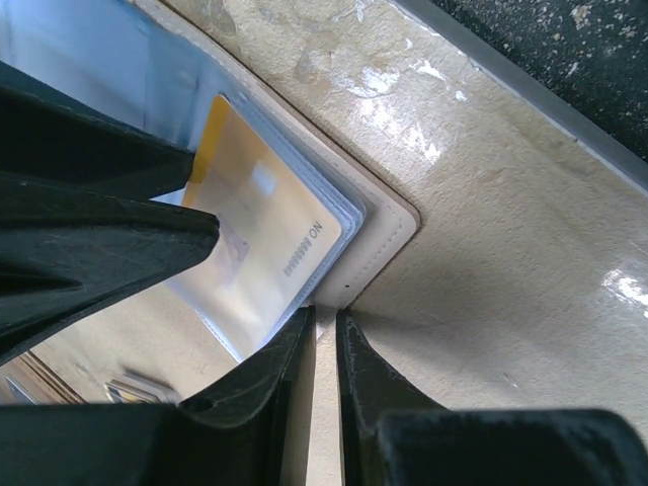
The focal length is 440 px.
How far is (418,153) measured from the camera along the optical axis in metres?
0.106

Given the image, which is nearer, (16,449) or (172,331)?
(16,449)

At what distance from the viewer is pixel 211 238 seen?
0.392 feet

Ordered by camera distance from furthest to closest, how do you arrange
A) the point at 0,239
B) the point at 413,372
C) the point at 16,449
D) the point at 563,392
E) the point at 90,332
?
the point at 90,332 → the point at 413,372 → the point at 563,392 → the point at 0,239 → the point at 16,449

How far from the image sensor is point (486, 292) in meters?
0.115

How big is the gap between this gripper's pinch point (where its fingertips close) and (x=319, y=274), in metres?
0.023

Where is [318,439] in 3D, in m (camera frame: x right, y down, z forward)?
(-0.002, 0.092, 0.203)

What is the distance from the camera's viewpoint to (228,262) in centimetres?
15.5

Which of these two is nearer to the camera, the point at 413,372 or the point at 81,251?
the point at 81,251

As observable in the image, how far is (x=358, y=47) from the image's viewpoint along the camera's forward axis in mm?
102

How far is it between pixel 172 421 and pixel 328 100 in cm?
9.3

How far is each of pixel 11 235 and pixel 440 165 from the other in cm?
9.2

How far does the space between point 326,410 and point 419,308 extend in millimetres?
82

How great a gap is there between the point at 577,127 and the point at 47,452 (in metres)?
0.103

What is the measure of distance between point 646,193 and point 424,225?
0.050m

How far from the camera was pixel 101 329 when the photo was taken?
0.284m

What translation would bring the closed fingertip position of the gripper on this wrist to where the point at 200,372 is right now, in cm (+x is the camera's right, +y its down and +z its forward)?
(-6.6, 4.3, 8.7)

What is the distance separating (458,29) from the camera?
0.098m

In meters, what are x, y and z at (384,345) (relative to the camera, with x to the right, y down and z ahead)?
(0.021, 0.035, 0.146)

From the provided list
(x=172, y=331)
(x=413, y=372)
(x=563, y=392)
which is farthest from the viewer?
(x=172, y=331)

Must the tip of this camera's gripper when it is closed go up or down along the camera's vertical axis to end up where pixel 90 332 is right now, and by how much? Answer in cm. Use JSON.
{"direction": "down", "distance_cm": 3.5}

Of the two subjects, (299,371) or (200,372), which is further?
(200,372)

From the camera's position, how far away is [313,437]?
20.4cm

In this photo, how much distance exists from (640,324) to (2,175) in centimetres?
14.2

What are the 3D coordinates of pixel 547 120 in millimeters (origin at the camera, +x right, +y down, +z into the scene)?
(46, -25, 87)

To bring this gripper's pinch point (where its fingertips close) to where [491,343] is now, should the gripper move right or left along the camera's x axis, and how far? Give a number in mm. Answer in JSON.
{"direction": "right", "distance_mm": 48}

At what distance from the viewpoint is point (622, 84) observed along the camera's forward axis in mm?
91
